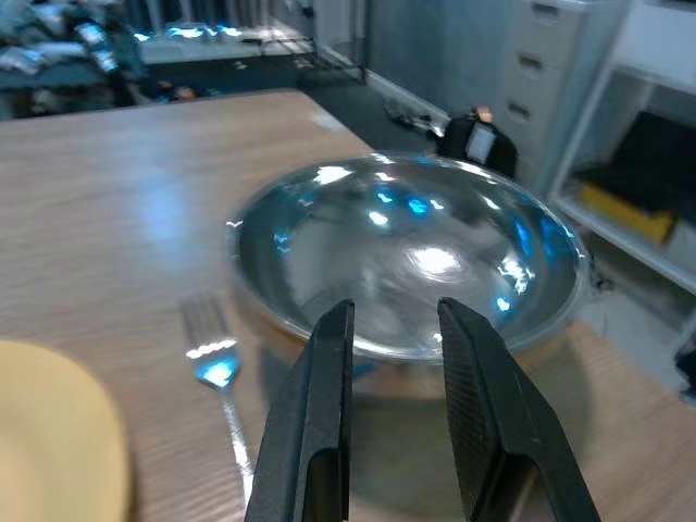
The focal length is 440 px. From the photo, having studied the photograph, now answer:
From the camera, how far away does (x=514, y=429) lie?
6.7cm

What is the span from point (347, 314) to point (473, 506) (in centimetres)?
4.3

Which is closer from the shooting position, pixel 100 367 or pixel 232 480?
pixel 232 480

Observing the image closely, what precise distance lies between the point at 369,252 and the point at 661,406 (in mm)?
162

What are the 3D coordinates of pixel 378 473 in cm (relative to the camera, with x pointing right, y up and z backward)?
(1.2, -9.1, -18.3)

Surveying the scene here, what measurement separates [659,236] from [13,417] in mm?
1358

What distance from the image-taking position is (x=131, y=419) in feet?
0.656

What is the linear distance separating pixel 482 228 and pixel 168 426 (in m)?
0.185

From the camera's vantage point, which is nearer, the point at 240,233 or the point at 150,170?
the point at 240,233

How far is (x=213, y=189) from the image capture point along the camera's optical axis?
38.4 centimetres

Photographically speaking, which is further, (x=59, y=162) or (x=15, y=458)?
(x=59, y=162)

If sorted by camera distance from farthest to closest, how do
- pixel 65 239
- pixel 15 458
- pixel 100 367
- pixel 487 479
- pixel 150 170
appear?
1. pixel 150 170
2. pixel 65 239
3. pixel 100 367
4. pixel 15 458
5. pixel 487 479

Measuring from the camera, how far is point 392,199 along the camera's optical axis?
0.255 meters

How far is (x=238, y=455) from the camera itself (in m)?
0.188

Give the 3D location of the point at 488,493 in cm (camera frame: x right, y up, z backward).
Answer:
(2.2, -3.7, -6.9)

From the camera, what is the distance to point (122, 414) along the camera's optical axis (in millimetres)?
201

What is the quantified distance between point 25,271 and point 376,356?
0.884 ft

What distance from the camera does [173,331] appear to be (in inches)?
9.65

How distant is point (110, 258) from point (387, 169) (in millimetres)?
199

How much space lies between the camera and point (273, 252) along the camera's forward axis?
0.203 meters

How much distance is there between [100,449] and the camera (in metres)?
0.173

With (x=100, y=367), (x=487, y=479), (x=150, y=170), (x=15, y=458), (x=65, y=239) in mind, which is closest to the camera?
(x=487, y=479)

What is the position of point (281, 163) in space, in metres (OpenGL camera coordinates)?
(-0.067, 0.092, -0.432)
